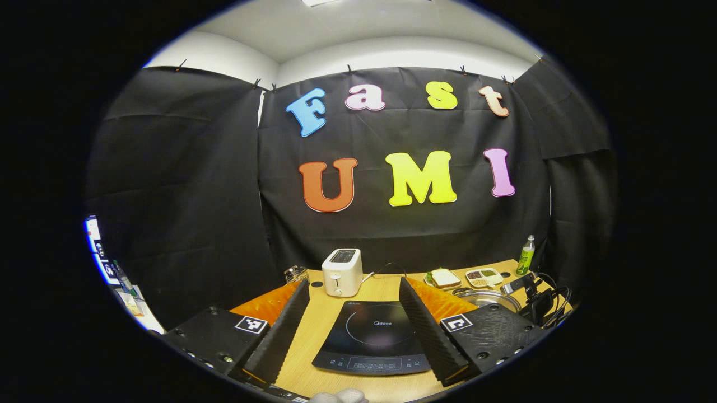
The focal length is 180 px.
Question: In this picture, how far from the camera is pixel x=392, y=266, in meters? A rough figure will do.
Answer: 0.87 meters

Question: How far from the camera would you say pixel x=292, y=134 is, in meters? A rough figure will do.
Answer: 0.95 meters

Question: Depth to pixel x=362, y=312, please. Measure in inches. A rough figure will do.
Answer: 18 inches

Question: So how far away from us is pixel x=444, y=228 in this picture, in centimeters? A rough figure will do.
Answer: 83 centimeters

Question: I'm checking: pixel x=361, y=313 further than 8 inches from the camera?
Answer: Yep

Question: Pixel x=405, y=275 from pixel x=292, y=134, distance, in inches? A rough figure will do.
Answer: 42 inches

